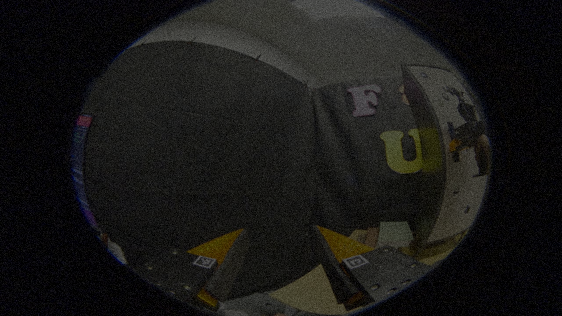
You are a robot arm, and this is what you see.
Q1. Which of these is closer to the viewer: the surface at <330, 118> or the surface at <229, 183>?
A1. The surface at <229, 183> is closer.

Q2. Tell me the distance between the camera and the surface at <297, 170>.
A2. Around 88 cm.

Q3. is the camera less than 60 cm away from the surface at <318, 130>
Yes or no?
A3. no

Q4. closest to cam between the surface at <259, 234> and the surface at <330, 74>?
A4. The surface at <259, 234> sits closer.

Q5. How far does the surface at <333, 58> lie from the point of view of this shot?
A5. Roughly 160 cm from the viewpoint.

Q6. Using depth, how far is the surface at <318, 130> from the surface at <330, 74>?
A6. Somewhere around 199 cm.

